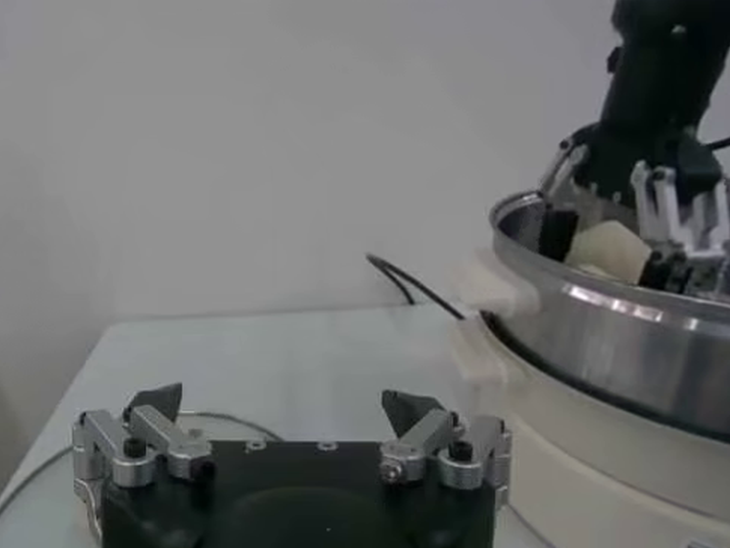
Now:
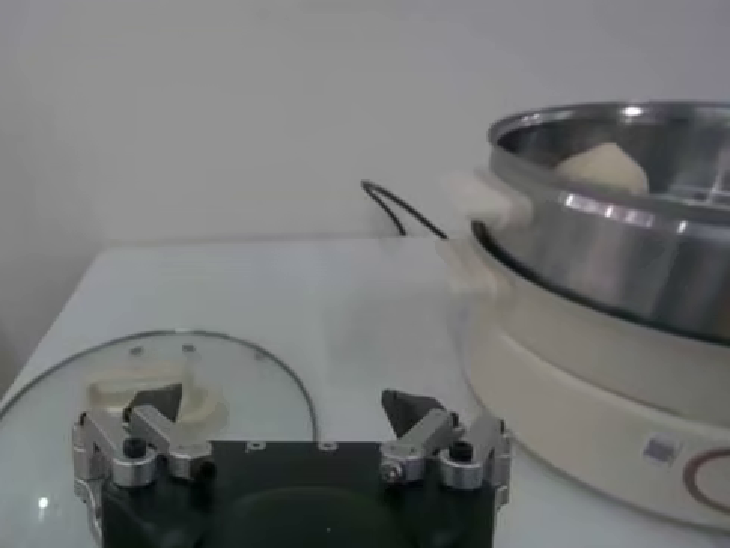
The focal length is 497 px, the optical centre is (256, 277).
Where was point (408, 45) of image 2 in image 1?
[407, 125]
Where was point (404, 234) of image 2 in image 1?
[412, 303]
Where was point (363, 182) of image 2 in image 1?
[368, 256]
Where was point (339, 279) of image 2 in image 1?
[347, 353]
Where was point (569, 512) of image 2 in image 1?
out of view
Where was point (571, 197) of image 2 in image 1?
[576, 289]
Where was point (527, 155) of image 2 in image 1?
[530, 241]
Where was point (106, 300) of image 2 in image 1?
[112, 378]
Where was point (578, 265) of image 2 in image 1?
[590, 356]
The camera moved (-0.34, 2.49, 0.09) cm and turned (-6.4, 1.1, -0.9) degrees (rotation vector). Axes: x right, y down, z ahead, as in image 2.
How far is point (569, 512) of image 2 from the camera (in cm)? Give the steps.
Same point in image 1: out of view, so can't triangulate
Depth by eye ≈ 34.3 cm
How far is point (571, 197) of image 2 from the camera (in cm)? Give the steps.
Same point in image 1: (576, 289)
Lens distortion: small
Corrected for the turn = (576, 289) rotated by (6.4, -1.1, 0.9) degrees = (564, 238)
Disparity in y = 238 - 197 = 41 px
Pixels from centre = 238 - 277 = -39 px
Depth = (focal length * move down - pixels from centre * move ahead) / disparity = (497 * 2.49 - (-39) * 0.09) / 41 = (1237.53 - (-3.51)) / 41 = 1241.04 / 41 = 30.3 cm
